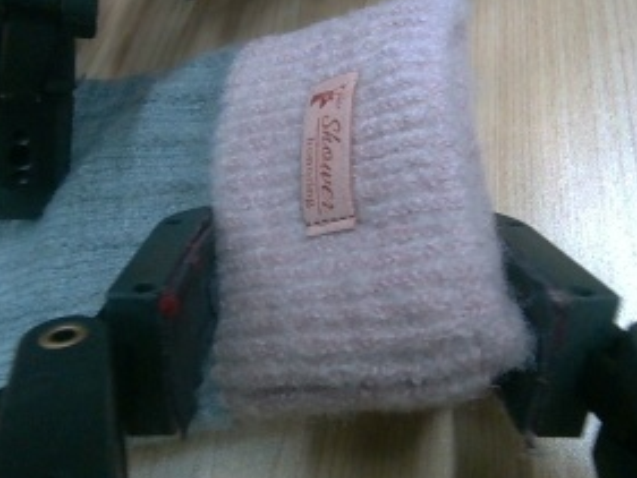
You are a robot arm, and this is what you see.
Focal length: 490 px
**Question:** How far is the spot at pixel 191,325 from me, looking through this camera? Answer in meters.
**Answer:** about 0.076 m

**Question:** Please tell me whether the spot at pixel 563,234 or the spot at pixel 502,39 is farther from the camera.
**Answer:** the spot at pixel 502,39

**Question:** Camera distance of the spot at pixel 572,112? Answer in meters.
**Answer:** about 0.122 m

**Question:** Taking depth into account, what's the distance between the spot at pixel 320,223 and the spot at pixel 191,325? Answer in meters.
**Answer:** about 0.027 m

